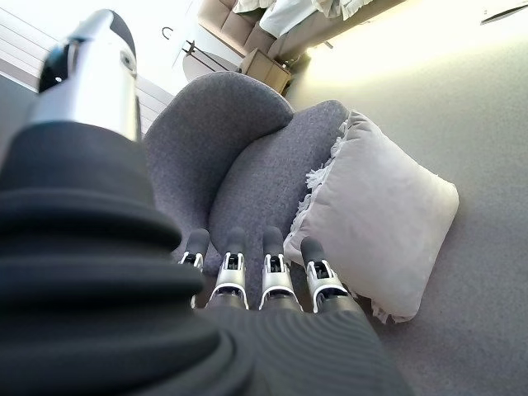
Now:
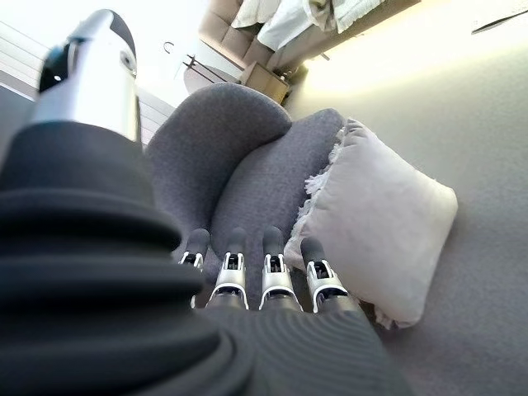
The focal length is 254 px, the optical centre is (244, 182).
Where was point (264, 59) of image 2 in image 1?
[265, 46]
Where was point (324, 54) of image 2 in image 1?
[328, 41]
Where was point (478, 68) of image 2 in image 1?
[486, 60]
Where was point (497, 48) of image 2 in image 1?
[506, 39]
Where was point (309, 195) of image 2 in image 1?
[310, 190]
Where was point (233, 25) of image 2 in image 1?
[235, 10]
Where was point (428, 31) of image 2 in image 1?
[436, 20]
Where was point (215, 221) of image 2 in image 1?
[214, 213]
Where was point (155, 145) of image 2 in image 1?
[153, 135]
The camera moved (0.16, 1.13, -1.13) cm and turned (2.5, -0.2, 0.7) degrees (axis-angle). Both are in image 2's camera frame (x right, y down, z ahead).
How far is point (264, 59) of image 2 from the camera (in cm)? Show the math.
In image 1: (265, 46)
Lens distortion: small
With the camera's turn undone = (265, 46) rotated by (-2.5, 0.2, -0.7) degrees = (264, 60)
Parallax in y = 60 − 59 = 1 px, too small to triangulate
Depth by eye ≈ 228.3 cm
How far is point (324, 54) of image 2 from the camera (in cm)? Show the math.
In image 1: (328, 41)
Lens distortion: small
With the camera's turn undone = (328, 41) rotated by (-2.5, 0.2, -0.7) degrees = (325, 54)
Parallax in x = 325 − 324 = 1 px, too small to triangulate
Depth by eye ≈ 162.1 cm
